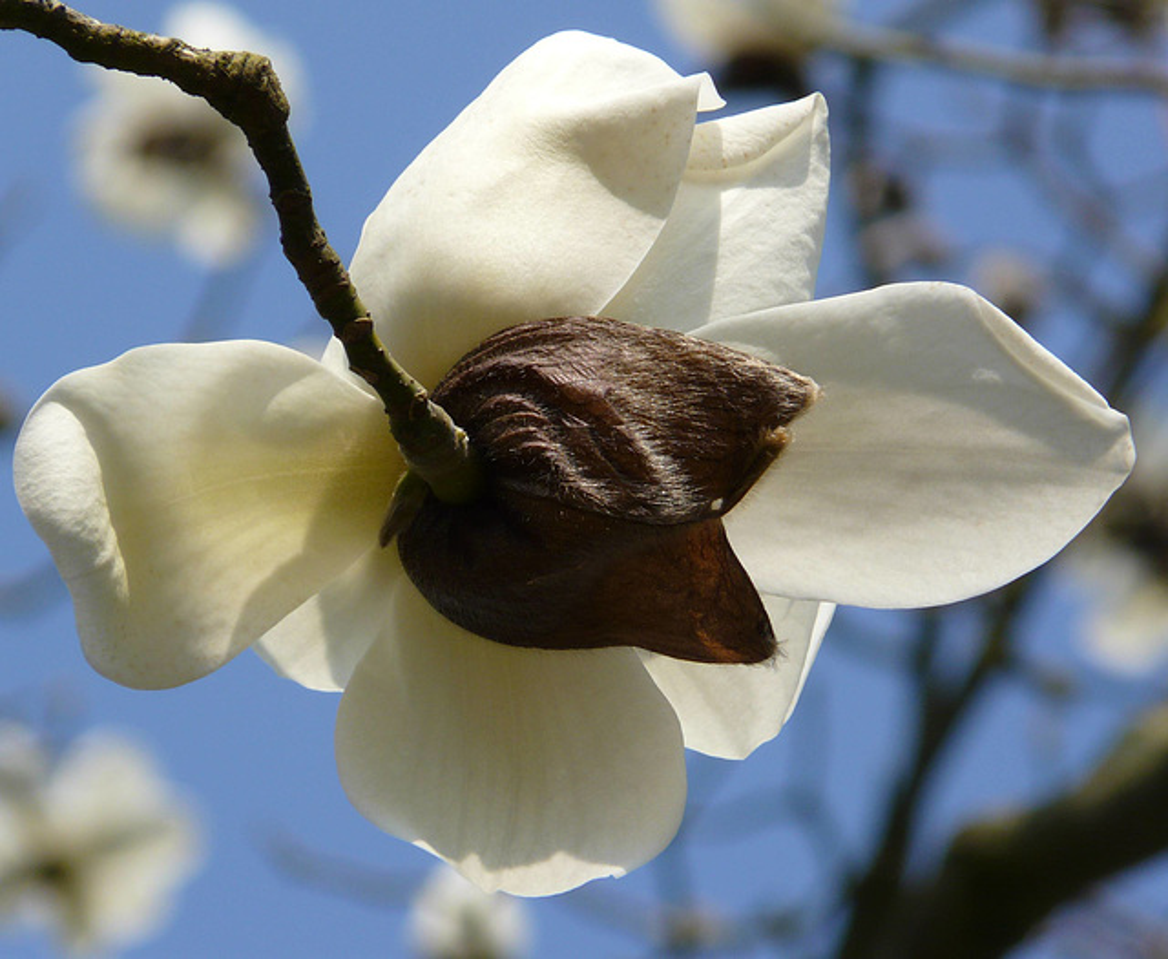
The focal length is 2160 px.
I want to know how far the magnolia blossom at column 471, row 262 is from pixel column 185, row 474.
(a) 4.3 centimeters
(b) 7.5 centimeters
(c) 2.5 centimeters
(a)

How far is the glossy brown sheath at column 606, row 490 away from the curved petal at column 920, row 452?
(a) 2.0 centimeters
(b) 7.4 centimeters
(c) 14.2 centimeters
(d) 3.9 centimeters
(d)

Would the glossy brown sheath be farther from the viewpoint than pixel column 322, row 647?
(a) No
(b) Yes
(a)

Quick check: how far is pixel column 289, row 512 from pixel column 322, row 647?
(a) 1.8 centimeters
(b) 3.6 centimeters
(b)

